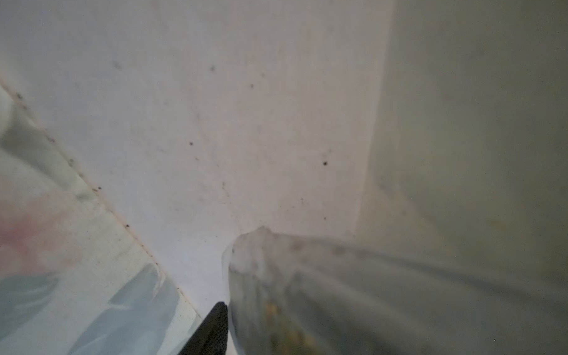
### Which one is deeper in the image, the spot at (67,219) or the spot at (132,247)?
It's the spot at (132,247).

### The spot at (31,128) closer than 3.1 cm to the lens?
no

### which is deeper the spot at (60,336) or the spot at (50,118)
The spot at (60,336), it's more distant.

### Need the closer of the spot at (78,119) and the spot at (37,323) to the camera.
Going with the spot at (78,119).

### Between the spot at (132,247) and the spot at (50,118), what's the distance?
Straight line: 7.2 cm.

